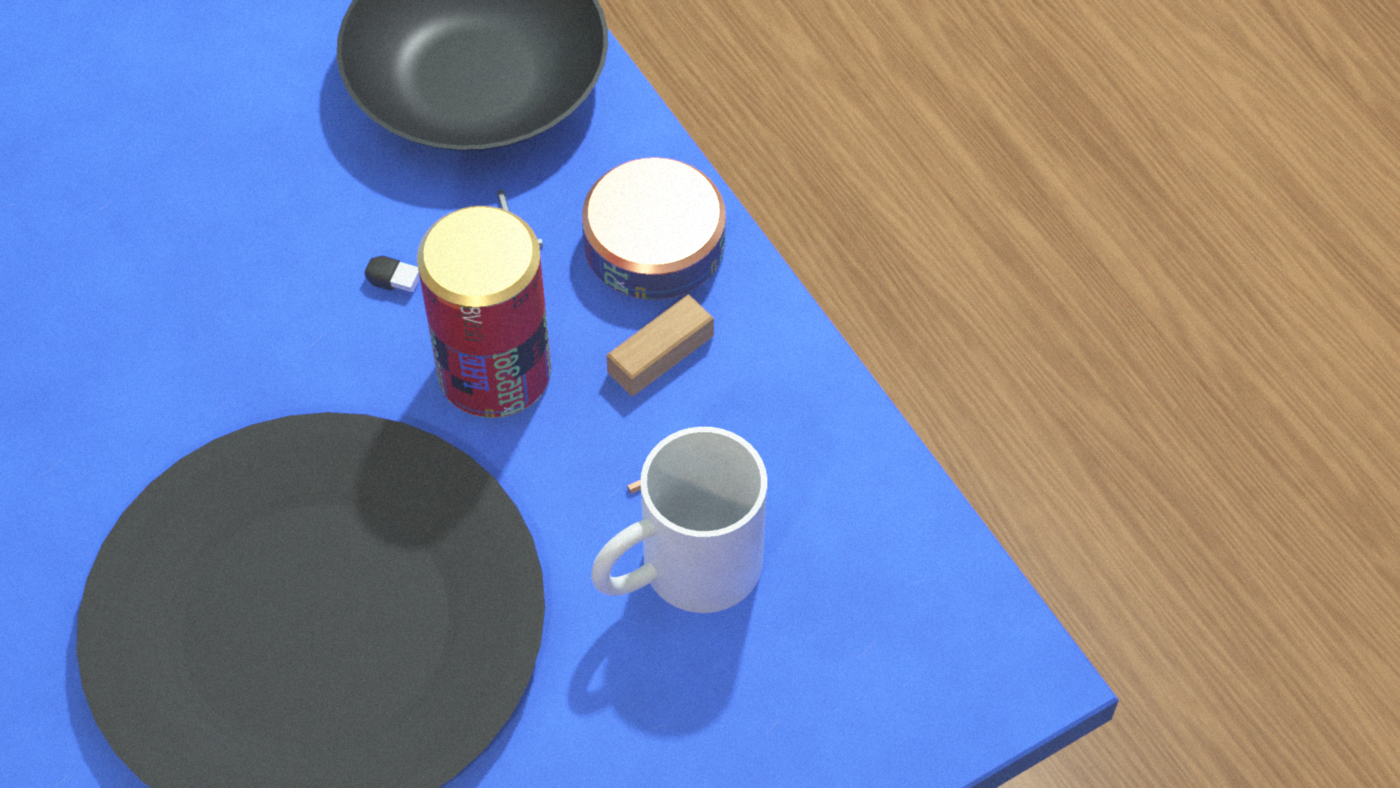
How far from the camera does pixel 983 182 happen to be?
7.393ft

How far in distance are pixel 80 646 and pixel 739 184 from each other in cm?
115.5

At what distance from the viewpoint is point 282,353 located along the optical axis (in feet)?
4.360

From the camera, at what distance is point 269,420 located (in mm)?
1286

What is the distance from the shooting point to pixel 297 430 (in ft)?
4.212

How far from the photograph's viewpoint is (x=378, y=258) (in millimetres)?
1349

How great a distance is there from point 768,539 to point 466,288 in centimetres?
22.0

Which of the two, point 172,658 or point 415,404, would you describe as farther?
point 415,404

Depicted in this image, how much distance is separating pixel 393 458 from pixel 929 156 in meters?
1.105

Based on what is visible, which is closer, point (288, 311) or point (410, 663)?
point (410, 663)

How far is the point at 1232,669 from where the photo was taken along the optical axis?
1.976m

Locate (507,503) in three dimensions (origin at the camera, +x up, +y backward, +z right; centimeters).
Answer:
(-6.0, -125.8, -10.6)

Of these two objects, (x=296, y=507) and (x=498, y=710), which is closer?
(x=498, y=710)

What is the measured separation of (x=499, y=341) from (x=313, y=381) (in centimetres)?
14.3

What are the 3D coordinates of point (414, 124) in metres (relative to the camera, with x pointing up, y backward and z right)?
(0.166, -1.405, -0.176)

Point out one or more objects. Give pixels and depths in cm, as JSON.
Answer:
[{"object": "bowl", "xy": [471, 66], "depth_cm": 143.8}, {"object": "plate", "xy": [311, 611], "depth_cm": 123.7}]

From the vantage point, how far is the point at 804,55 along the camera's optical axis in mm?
2339

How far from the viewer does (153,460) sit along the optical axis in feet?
4.235
